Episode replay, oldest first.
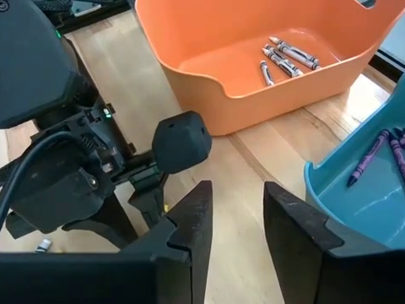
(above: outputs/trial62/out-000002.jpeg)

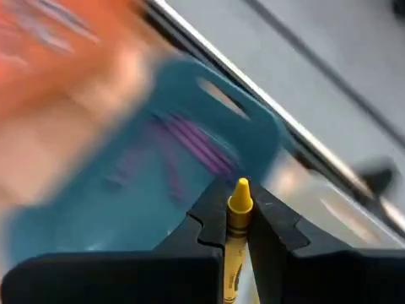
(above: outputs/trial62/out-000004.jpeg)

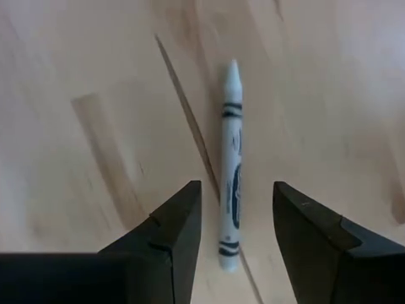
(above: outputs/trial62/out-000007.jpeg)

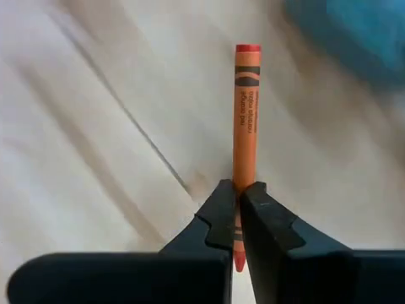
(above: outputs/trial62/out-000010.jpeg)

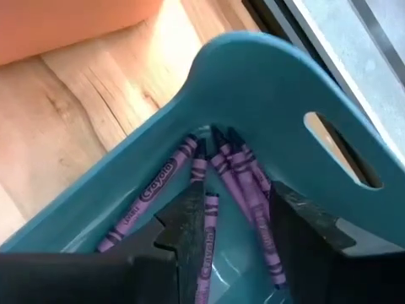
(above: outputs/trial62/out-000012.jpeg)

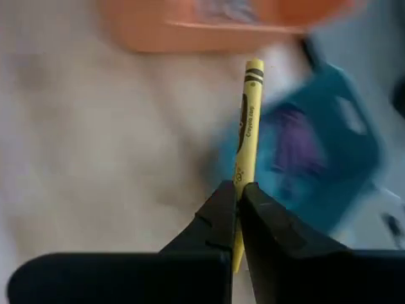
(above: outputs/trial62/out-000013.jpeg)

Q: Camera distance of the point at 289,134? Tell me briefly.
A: 13.9 in, roughly.
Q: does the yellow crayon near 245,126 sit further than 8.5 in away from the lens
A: No
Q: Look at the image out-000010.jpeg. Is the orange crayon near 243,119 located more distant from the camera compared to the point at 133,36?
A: No
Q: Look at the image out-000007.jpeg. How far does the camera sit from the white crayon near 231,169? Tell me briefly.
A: Estimated at 4.7 in.
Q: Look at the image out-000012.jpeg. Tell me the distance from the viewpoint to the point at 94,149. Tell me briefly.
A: I'd estimate 6.3 in.
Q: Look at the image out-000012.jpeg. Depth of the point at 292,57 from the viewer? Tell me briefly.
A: The camera is 4.0 in from the point at 292,57.
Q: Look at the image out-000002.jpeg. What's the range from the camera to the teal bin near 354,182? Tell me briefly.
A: Depth: 11.1 in.
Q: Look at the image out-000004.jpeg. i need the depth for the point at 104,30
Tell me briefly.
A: Estimated at 12.4 in.
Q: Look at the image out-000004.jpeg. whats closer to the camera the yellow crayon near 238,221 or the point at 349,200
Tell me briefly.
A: The yellow crayon near 238,221, it seems.
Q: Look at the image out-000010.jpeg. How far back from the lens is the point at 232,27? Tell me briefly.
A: Approximately 7.3 in.
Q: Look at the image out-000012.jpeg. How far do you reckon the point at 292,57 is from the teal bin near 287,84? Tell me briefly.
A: The distance is about 0.5 in.
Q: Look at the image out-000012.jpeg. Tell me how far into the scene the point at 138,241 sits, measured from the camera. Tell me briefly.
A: 2.5 in, roughly.
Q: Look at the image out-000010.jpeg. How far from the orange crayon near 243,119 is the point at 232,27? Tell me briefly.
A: Approximately 4.6 in.
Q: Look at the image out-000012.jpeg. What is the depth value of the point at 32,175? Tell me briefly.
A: Depth: 6.0 in.
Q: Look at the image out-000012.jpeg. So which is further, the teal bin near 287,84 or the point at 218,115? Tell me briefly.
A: Looks like the point at 218,115.
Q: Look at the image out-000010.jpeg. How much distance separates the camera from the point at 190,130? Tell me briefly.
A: The camera is 7.3 in from the point at 190,130.
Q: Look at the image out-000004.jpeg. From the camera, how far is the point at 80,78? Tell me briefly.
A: Roughly 11.4 in.
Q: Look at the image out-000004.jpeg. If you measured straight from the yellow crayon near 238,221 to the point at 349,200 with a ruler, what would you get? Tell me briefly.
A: Roughly 7.4 in.
